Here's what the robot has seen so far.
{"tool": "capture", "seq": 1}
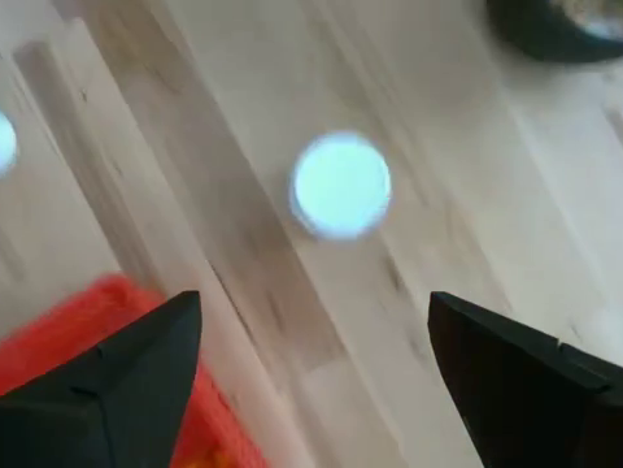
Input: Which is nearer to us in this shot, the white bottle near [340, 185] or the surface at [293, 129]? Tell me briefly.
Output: The white bottle near [340, 185] sits closer.
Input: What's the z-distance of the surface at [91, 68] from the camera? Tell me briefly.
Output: I'd estimate 8.7 inches.
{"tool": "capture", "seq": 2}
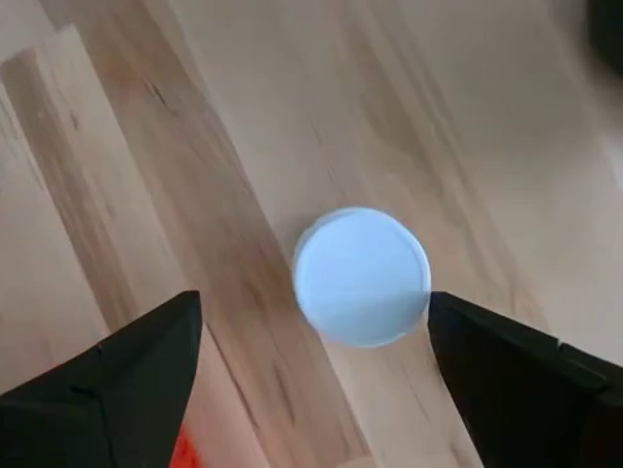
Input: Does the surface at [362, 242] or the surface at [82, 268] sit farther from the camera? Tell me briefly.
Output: I think the surface at [82, 268].
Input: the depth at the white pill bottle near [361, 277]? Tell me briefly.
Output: The white pill bottle near [361, 277] sits about 4.3 inches away.
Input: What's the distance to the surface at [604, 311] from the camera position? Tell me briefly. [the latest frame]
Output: About 7.0 inches.
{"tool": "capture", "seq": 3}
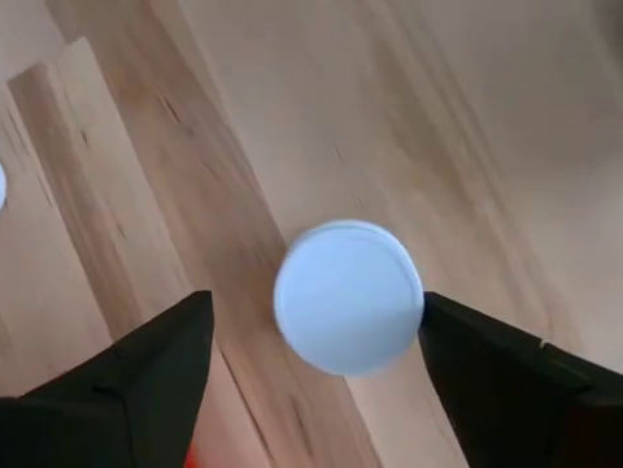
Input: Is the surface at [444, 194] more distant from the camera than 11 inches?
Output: no
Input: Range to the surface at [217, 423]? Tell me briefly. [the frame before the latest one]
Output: 7.3 inches.
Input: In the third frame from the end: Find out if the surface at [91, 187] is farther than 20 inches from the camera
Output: no
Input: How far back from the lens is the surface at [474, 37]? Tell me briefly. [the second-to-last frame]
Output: Around 7.0 inches.
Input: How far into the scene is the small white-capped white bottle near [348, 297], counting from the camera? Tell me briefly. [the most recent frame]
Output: Its depth is about 3.8 inches.
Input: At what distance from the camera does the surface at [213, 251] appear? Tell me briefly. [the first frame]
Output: Depth: 8.8 inches.
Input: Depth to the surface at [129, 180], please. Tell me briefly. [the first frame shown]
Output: 8.7 inches, roughly.
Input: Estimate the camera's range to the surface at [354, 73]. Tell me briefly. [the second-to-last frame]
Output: 7.1 inches.
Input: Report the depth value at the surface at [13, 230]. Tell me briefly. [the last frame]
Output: I'd estimate 7.2 inches.
